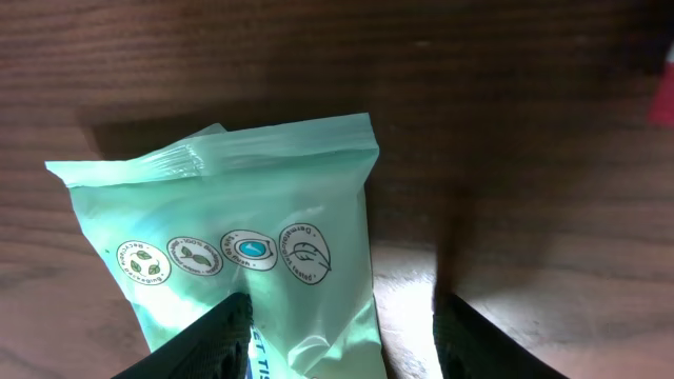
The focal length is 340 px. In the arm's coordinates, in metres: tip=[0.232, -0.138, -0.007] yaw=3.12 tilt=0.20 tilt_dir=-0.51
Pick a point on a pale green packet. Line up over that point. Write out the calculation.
Pale green packet: at (223, 216)
Where the gripper would land: (336, 310)
Gap right in the picture ~ -0.028 m
Gap up in the picture ~ 0.028 m
Picture right, in the arm's axes = (cos(yaw), sin(yaw)) = (cos(3.12), sin(3.12)) = (-1.000, 0.022)
Picture up, in the arm's axes = (-sin(yaw), cos(yaw)) = (-0.022, -1.000)
Move = gap right * picture right + gap up * picture up = -0.028 * (-1.000, 0.022) + 0.028 * (-0.022, -1.000) = (0.027, -0.029) m
New position = tip + move = (0.232, -0.138) + (0.027, -0.029) = (0.259, -0.167) m
Length of the move = sqrt(0.027**2 + (-0.029)**2) = 0.040 m
Lined up already (within 0.02 m)? 0.040 >= 0.02, so no
